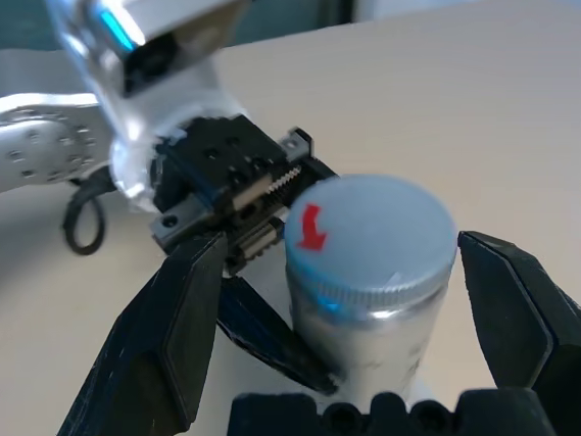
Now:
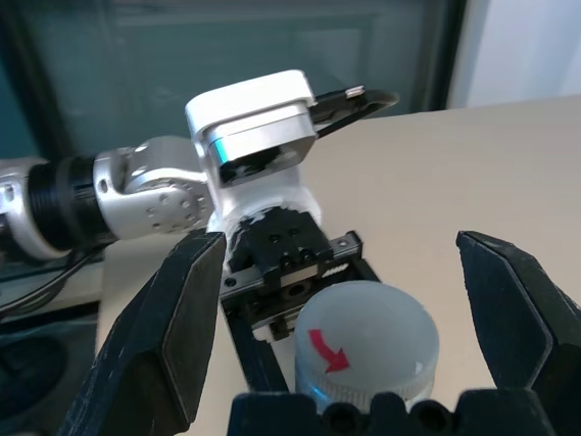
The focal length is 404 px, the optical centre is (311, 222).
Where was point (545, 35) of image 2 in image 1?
out of view
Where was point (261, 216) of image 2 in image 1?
[183, 133]
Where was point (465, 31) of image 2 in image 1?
out of view
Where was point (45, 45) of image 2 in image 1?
out of view
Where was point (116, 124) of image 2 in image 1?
out of view
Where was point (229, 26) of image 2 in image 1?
out of view
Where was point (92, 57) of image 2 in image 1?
out of view
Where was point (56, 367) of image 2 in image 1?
out of view
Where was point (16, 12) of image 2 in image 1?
out of view
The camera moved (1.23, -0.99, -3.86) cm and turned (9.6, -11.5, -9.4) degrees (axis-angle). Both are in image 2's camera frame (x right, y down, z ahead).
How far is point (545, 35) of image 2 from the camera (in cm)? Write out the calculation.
Match in image 1: out of view, so can't triangulate
Estimated depth ≈ 144.5 cm
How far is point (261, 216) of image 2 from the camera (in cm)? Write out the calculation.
Match in image 1: (183, 133)
Lens distortion: small
Corrected for the turn = (183, 133) rotated by (-9.6, 11.5, 9.4) degrees = (279, 192)
Shift in y = 192 − 216 = -24 px
Pixels from centre = 192 − 222 = -30 px
Depth = (focal length × move down − pixels from centre × move ahead) ÷ shift = (404 × (-0.99) − (-30) × (-3.86)) ÷ (-24) = (-399.96 − 115.8) ÷ (-24) = -515.76 ÷ (-24) = 21.5 cm
